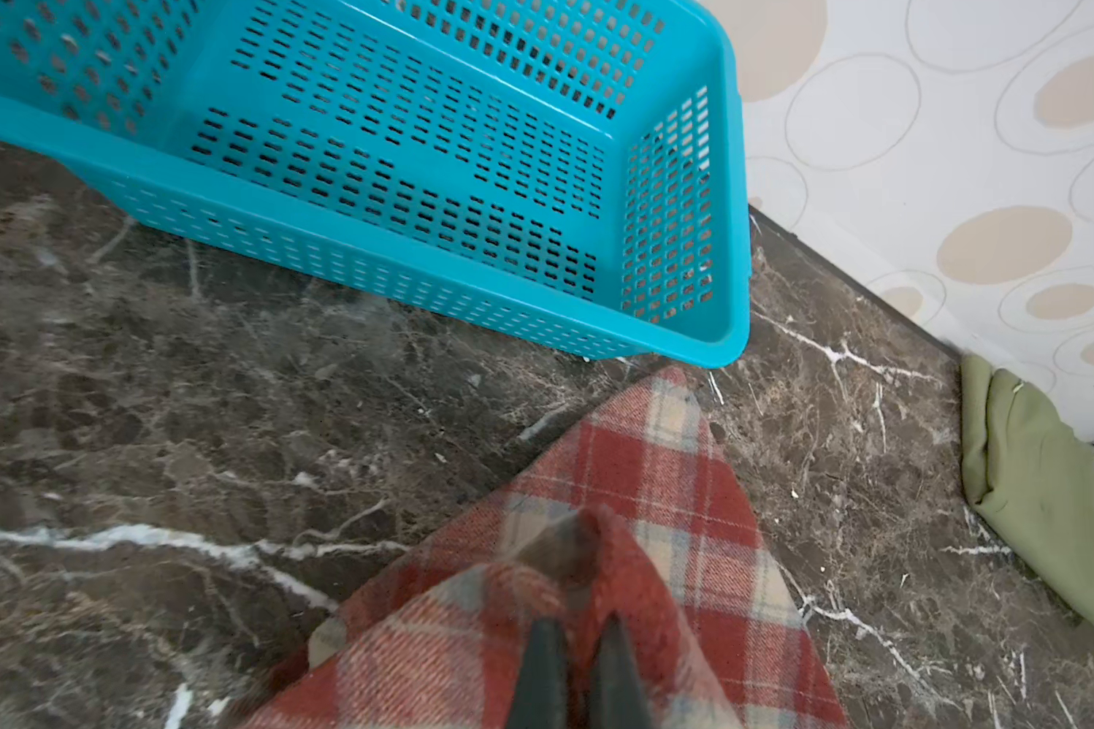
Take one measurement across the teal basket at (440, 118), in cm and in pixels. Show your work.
True size ≈ 33.1 cm
Edge pixels: (32, 149), (741, 149)
Size in the image = 741 - 32 = 709 px
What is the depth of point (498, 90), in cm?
38.0
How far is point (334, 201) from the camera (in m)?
0.30
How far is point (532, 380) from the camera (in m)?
0.33
